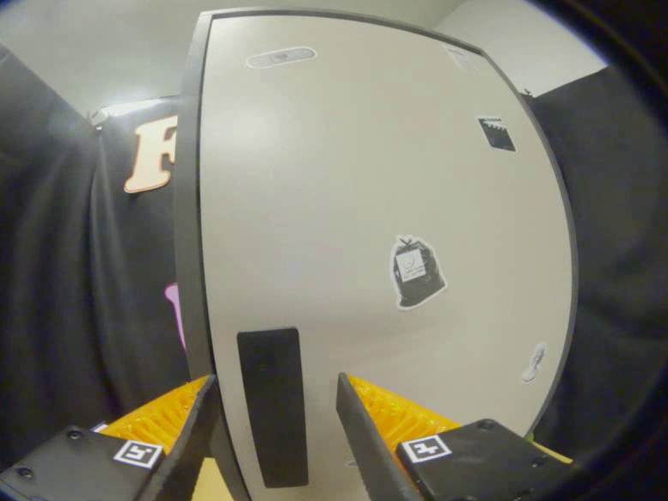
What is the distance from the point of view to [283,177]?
16.4 cm

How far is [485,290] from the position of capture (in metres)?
0.186

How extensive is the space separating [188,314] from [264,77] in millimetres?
201

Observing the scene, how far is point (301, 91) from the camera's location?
0.579 ft

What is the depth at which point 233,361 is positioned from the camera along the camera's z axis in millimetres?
141

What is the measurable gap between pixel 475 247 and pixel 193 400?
204 millimetres

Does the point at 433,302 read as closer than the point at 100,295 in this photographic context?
Yes

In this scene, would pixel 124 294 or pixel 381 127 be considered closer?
pixel 381 127

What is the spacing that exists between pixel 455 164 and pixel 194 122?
0.190 metres

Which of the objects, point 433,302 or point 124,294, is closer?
point 433,302

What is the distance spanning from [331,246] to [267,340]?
0.072 m

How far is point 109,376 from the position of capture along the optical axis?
0.570m

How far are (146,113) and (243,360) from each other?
1.110 m

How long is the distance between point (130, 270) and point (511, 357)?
867 millimetres

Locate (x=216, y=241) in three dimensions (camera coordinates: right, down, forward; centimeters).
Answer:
(-6.6, -0.6, 15.0)

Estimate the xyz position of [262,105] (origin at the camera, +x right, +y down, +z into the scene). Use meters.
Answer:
(-0.044, -0.118, 0.169)

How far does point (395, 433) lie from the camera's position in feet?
0.256

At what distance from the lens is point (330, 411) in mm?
149

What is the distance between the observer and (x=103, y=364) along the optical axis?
57.0 centimetres

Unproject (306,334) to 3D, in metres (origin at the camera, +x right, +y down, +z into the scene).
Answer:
(-0.015, 0.055, 0.154)

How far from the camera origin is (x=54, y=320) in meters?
0.456
